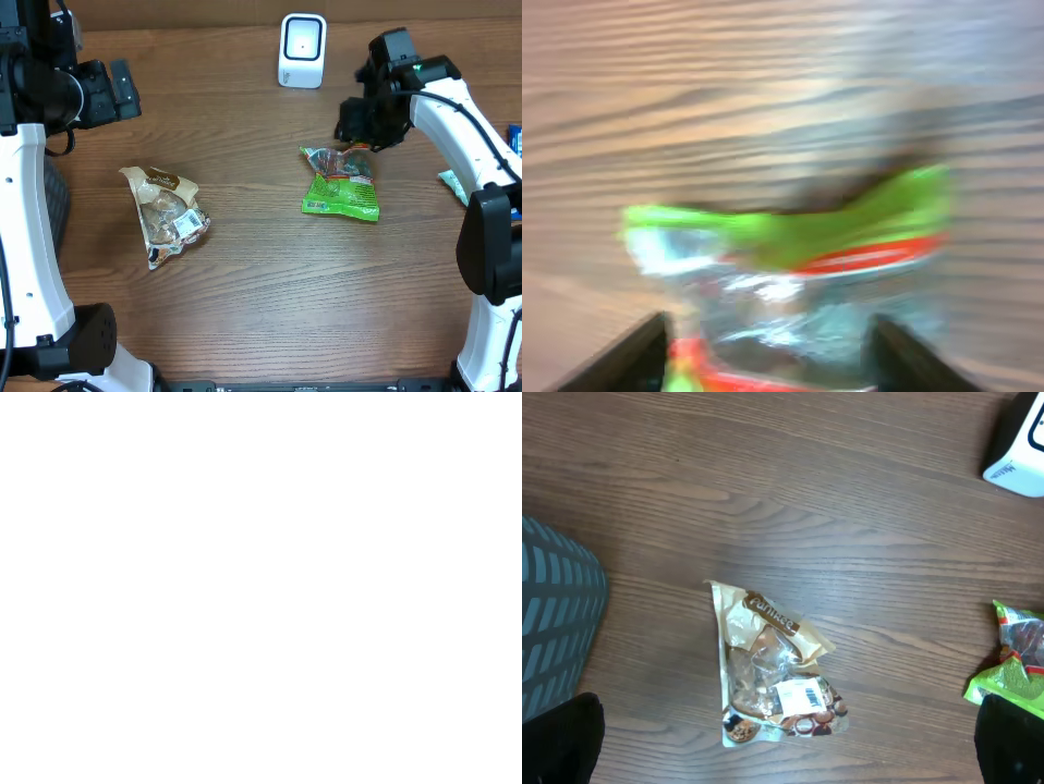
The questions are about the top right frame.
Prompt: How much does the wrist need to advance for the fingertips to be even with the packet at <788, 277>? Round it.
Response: 5 cm.

